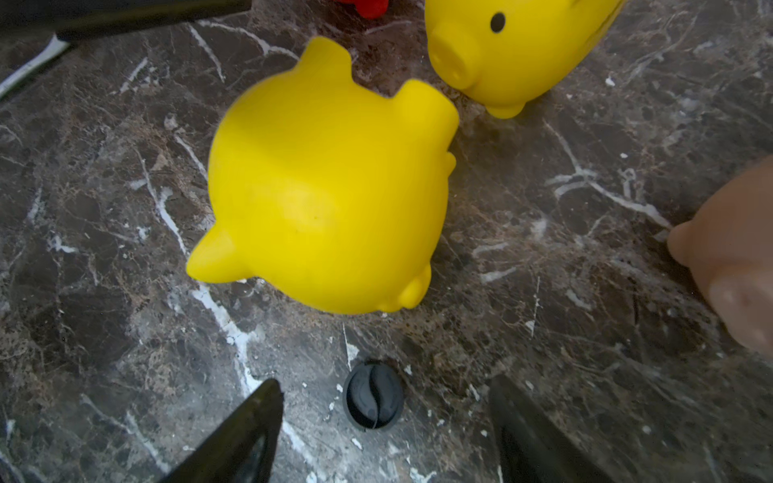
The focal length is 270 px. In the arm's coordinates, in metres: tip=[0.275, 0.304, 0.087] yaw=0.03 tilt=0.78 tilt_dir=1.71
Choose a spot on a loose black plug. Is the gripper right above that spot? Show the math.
Loose black plug: at (373, 395)
Spot straight below the gripper: (399, 368)
Gap right in the image ≈ -0.016 m
Gap up in the image ≈ -0.015 m
Image right, in the arm's axes = (cos(yaw), sin(yaw)) = (cos(0.03), sin(0.03)) = (1.000, 0.030)
Image up, in the arm's axes = (-sin(yaw), cos(yaw)) = (-0.030, 1.000)
Move = gap right × image right + gap up × image up = -0.016 × (1.000, 0.030) + (-0.015) × (-0.030, 1.000) = (-0.016, -0.015) m
New position = tip + move = (0.275, 0.304) + (-0.016, -0.015) = (0.259, 0.289) m
Length of the move = √((-0.016)² + (-0.015)²) = 0.022 m
Lined up (within 0.02 m)? 0.022 ≥ 0.02, so no
